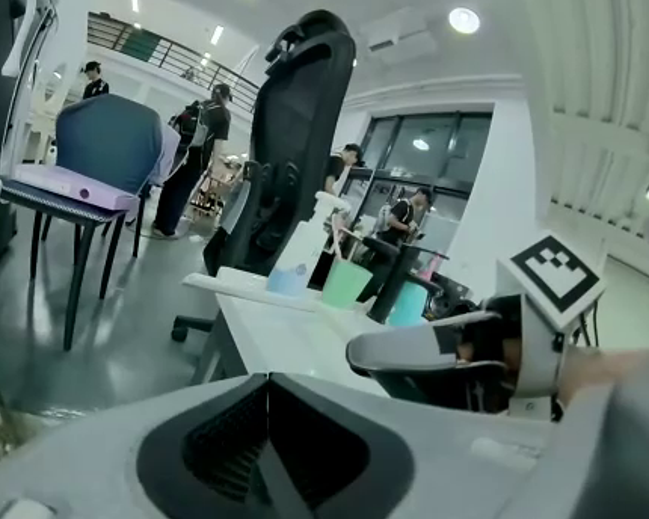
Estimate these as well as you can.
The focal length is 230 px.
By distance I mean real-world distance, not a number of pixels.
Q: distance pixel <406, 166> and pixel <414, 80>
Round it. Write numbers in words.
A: one hundred ninety-three centimetres
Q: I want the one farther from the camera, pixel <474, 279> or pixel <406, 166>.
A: pixel <406, 166>
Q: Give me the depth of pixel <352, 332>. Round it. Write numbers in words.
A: thirty-five centimetres
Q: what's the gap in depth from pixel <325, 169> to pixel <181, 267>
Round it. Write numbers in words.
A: eighty-four centimetres
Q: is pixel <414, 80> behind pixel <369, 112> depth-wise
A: no
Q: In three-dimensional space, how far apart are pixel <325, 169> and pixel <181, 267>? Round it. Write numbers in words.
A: one hundred twenty-eight centimetres
